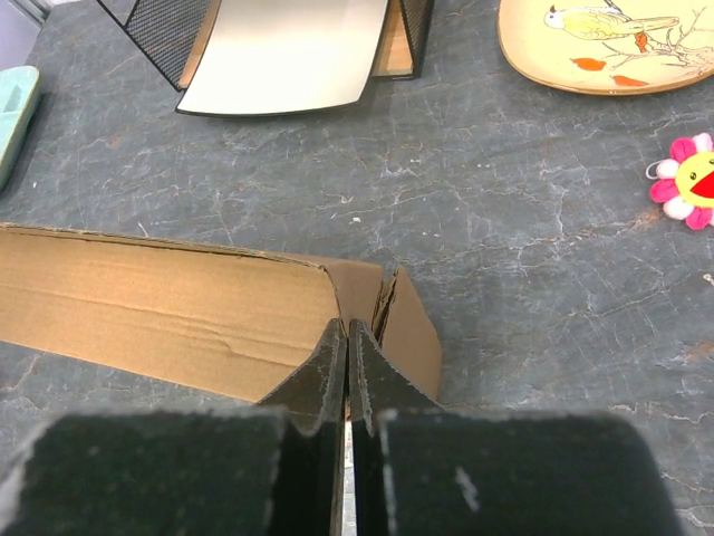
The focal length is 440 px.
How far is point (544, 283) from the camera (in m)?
0.33
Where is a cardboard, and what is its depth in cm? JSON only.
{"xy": [216, 318], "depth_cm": 18.7}
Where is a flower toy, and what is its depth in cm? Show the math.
Pixel: (683, 187)
Endpoints: (679, 139), (679, 219)
Size in the image = 219 − 139 = 80 px
Real size ≈ 5.8 cm
Distance = focal length × real size ÷ size in the image = 440 × 5.8 ÷ 80 = 31.9 cm
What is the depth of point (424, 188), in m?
0.39
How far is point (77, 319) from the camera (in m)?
0.21
